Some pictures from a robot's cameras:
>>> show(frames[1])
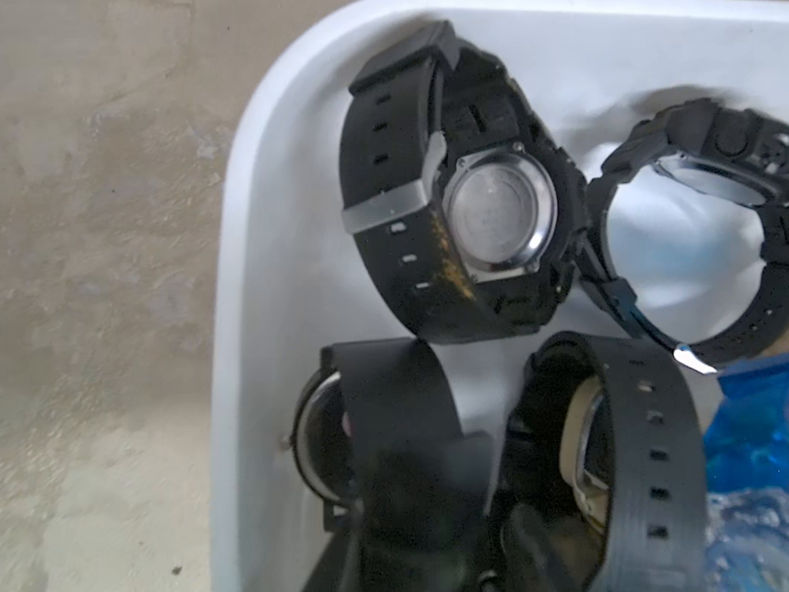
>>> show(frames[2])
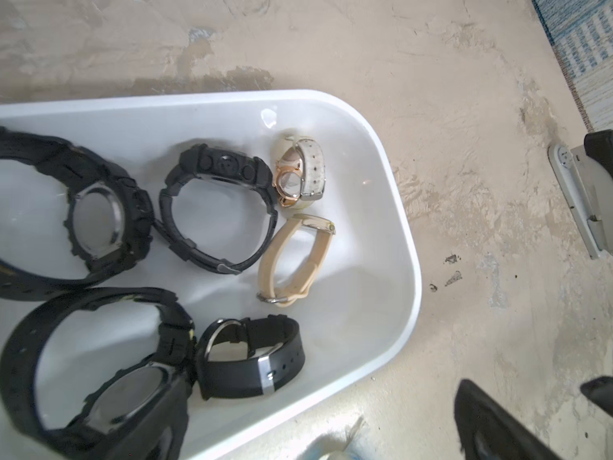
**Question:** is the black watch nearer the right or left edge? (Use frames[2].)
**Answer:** Left.

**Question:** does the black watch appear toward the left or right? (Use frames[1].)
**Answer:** Right.

